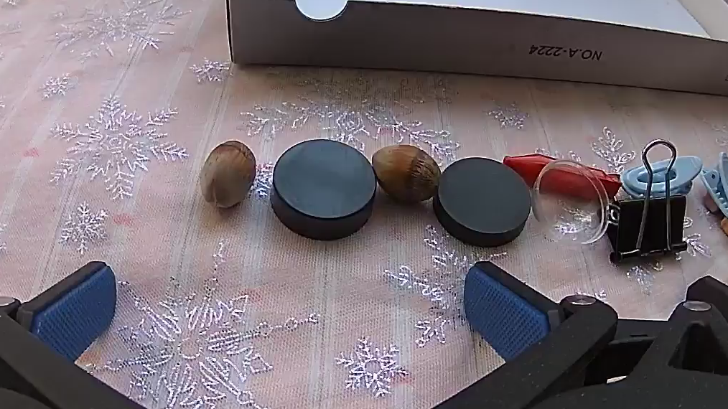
In screen terms, is the shallow grey cardboard box near <382, 36> up or down from the brown nut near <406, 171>? Format: JSON Answer: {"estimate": "up"}
Is the brown nut more than 4.6 centimeters in width? Format: JSON Answer: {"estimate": false}
